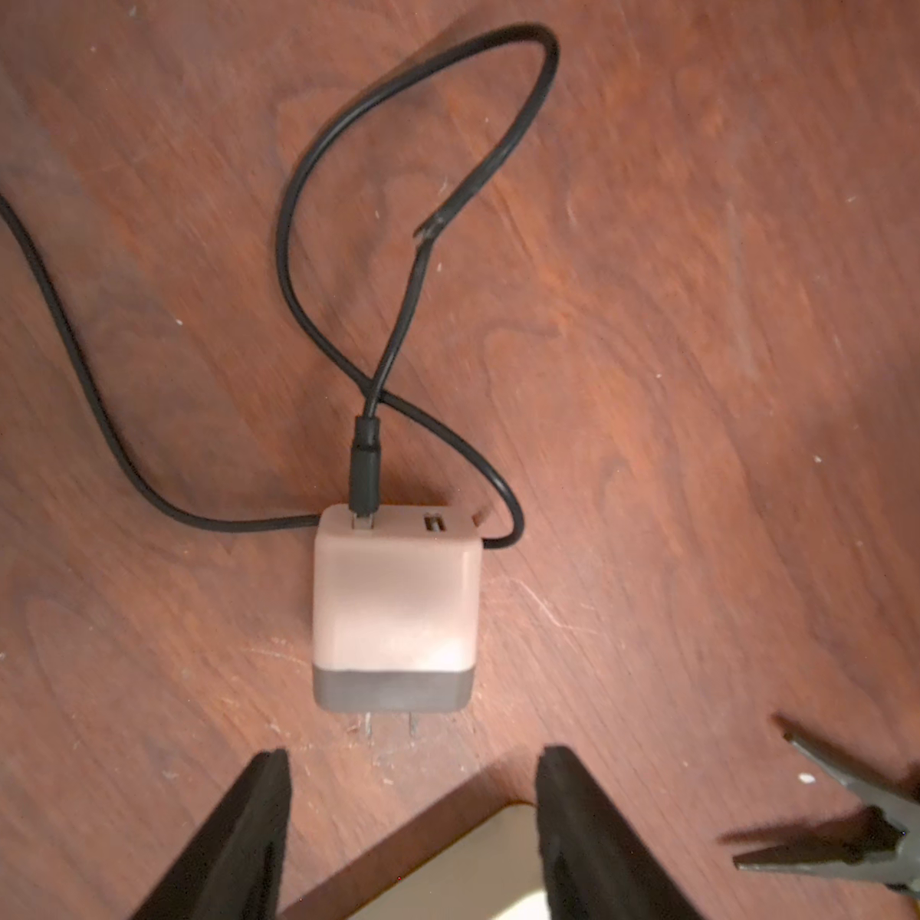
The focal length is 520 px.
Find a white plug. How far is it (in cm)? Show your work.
Position in the image: (395, 596)
Opposite edges: (313, 607), (477, 612)
Span in the image = √((477 - 313)² + (612 - 607)²) = 164 px
True span ≈ 4.1 cm
Depth = focal length × true span / span in the image = 520 × 4.1 / 164 = 13.0 cm
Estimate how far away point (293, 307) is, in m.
0.138
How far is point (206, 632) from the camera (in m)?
0.155
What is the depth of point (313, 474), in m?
0.149
